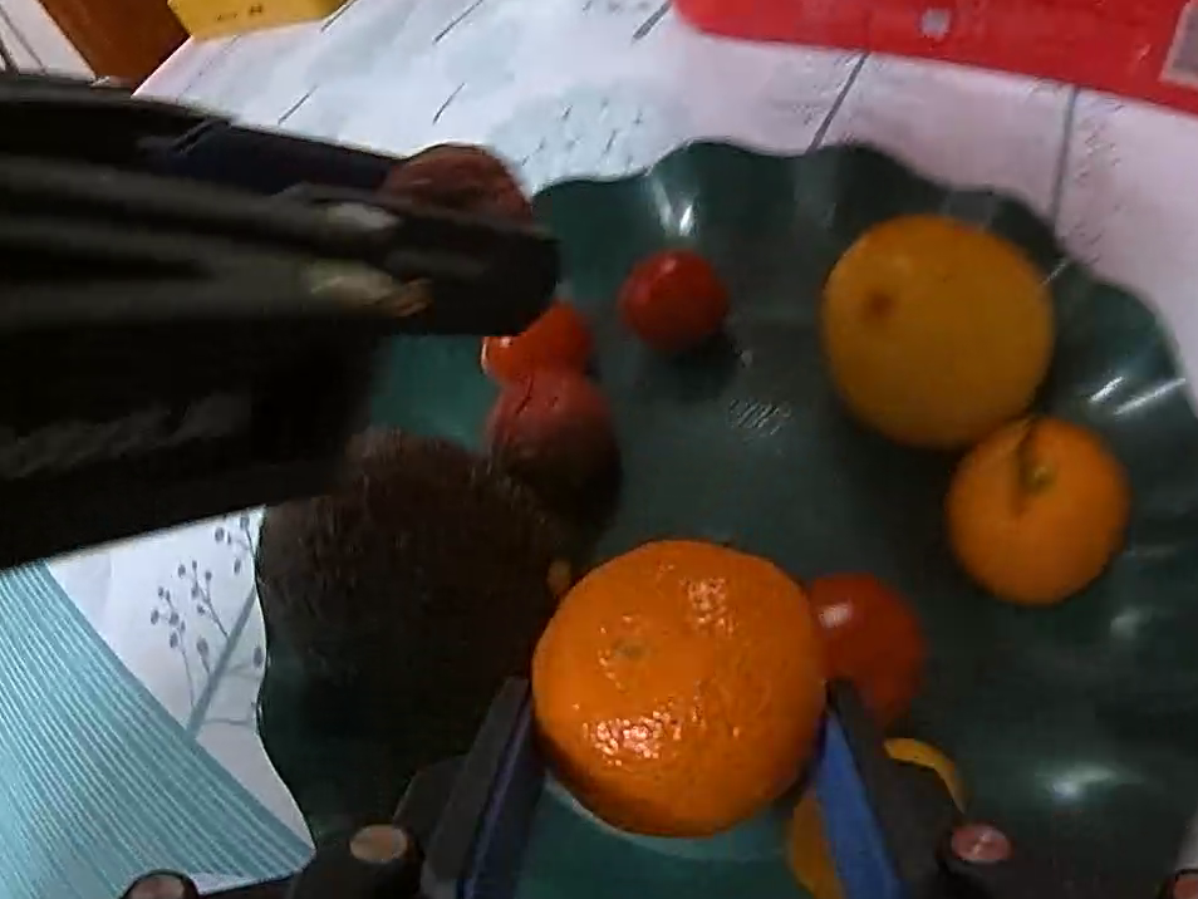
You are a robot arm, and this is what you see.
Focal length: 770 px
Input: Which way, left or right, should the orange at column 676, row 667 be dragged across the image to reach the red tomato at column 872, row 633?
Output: right
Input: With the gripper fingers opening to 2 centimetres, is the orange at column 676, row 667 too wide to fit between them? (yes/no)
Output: Yes
